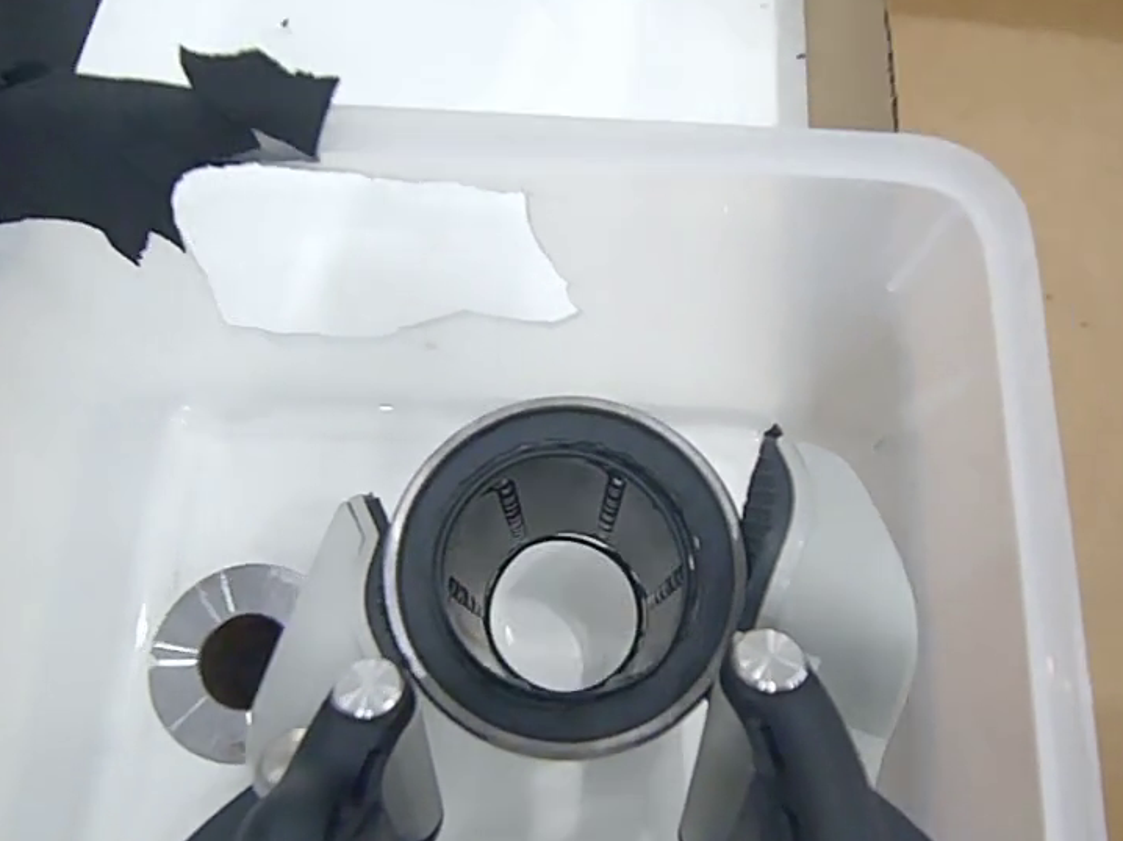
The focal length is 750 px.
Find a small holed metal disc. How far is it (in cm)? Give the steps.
Pixel: (215, 646)
Edges: (184, 746), (242, 565)
Span in the image = √((242 − 184)² + (746 − 565)²) = 190 px
Actual span ≈ 3.5 cm
Distance = focal length × actual span / span in the image = 750 × 3.5 / 190 = 13.8 cm
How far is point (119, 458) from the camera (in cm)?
20.2
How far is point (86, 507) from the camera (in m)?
0.196
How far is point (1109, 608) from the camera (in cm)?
19.9
